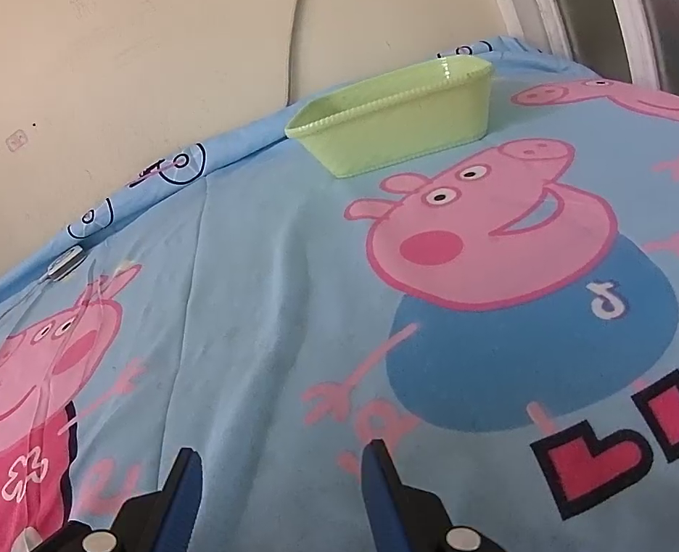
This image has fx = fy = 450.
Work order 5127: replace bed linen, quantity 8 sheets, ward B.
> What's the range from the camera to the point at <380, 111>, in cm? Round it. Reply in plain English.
The depth of the point at <380, 111> is 30 cm.
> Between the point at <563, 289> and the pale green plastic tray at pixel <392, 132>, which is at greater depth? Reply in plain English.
Checking the point at <563, 289> against the pale green plastic tray at pixel <392, 132>, the farther from the camera turns out to be the pale green plastic tray at pixel <392, 132>.
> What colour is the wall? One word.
Beige
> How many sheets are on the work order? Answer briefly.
8 sheets
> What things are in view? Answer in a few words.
Plastic basket, cartoon pig sheet, gripper, wall
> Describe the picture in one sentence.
A gripper points toward a plastic basket resting on a sheet printed with cartoon pigs, next to a plain wall.
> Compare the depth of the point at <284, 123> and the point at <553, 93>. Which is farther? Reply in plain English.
Of the pair the point at <284, 123> and the point at <553, 93>, the one farther out is the point at <284, 123>.
